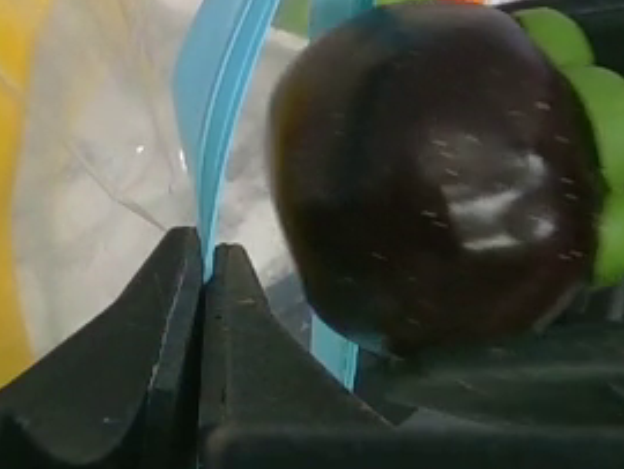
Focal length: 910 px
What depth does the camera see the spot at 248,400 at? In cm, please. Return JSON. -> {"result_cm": 8.3}
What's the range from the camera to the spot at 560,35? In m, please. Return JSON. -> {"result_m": 0.170}
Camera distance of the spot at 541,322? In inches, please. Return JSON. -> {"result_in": 6.1}
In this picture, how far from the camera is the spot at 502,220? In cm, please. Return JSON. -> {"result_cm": 13.9}
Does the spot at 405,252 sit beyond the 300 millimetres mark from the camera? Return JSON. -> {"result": false}
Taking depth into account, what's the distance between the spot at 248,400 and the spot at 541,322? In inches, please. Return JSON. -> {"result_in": 3.3}
